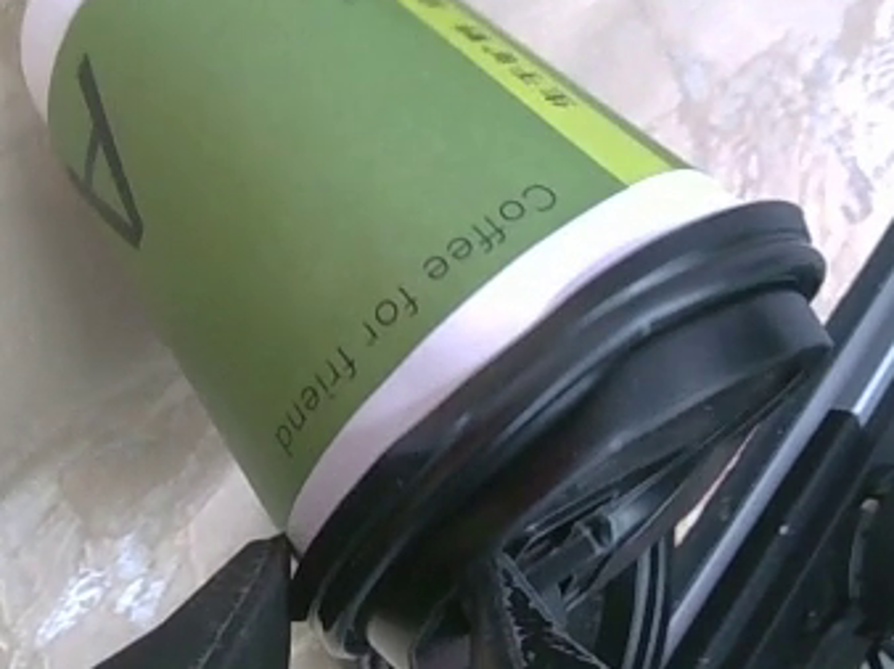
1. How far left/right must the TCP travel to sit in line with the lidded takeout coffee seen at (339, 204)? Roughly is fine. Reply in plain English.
Lining my fingers up with the lidded takeout coffee seen at (339, 204) takes a sideways move of 4 mm to the left.
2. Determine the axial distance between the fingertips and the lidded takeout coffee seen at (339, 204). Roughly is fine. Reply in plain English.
The fingertips would come level with the lidded takeout coffee seen at (339, 204) after a forward move of 25 mm.
